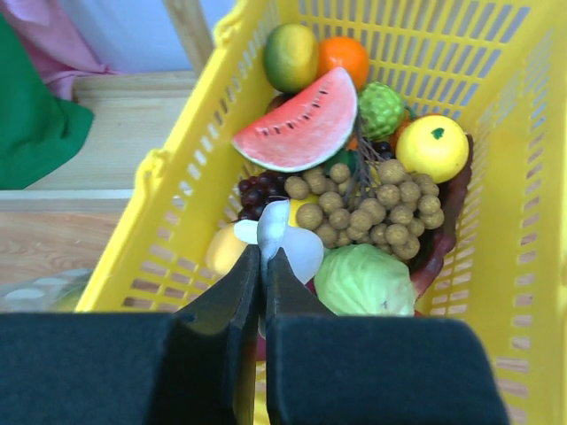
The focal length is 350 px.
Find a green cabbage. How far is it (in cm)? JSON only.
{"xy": [359, 281], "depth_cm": 30.6}
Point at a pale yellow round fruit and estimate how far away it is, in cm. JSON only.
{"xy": [431, 148], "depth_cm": 38.3}
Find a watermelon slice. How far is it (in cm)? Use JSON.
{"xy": [302, 133], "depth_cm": 37.4}
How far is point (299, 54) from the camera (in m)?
0.377
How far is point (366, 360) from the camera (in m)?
0.031
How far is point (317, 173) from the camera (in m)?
0.378
